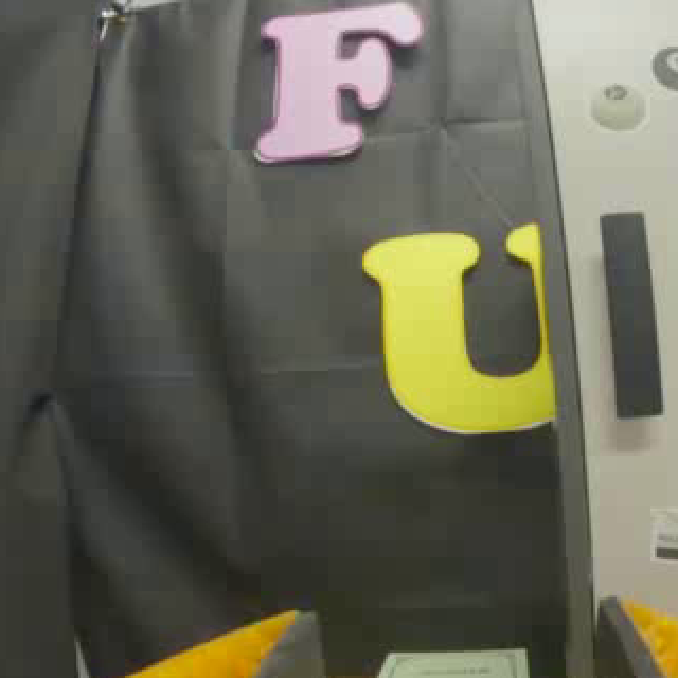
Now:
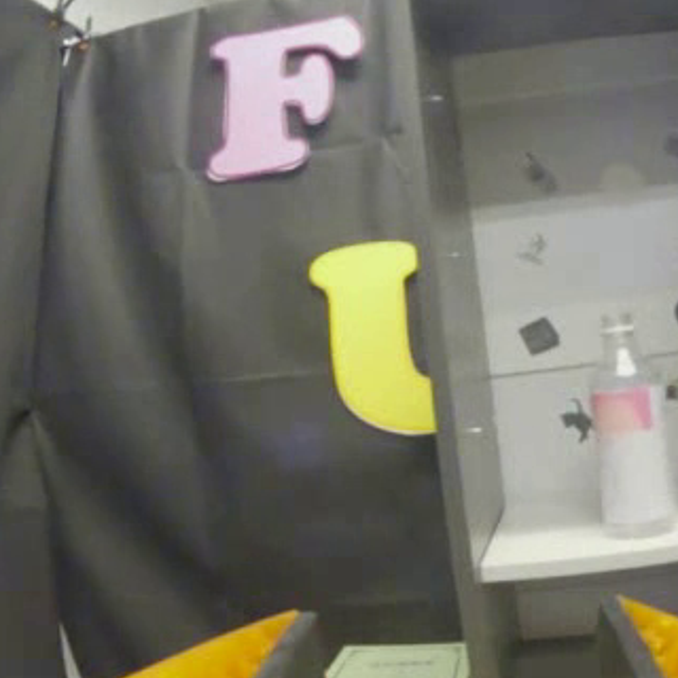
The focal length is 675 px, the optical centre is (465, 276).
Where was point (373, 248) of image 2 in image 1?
[431, 240]
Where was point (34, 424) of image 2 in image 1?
[55, 411]
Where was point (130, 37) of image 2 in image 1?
[174, 11]
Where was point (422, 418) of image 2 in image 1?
[481, 417]
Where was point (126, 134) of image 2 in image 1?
[167, 111]
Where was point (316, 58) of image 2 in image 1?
[374, 42]
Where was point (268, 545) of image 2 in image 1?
[304, 550]
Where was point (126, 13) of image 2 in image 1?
out of view
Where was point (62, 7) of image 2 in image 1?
out of view
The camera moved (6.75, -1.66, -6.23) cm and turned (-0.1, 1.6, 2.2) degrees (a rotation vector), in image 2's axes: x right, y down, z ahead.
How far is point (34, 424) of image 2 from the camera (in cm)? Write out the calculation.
In image 1: (55, 411)
Lens distortion: too large to triangulate
Depth by eye: about 97.4 cm
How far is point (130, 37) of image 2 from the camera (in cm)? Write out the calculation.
In image 1: (174, 11)
Lens distortion: too large to triangulate
Depth by eye: about 124.5 cm
